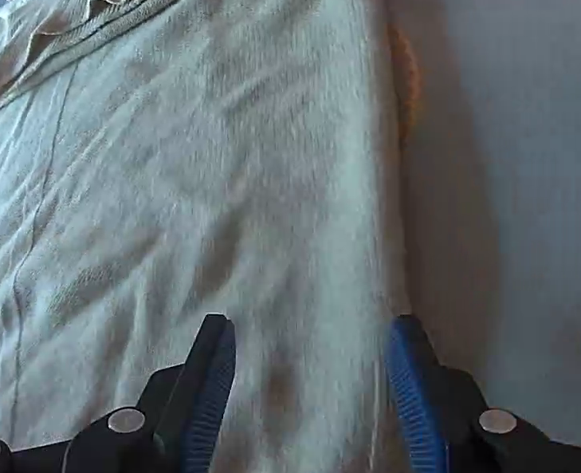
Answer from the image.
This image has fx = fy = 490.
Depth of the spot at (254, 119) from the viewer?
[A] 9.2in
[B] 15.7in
A
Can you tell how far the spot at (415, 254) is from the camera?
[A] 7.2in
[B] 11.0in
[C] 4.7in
A
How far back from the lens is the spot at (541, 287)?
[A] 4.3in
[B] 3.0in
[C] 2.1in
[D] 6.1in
D
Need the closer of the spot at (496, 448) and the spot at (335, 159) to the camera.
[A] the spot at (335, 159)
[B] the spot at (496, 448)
B
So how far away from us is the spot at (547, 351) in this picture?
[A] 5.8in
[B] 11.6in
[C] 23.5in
A
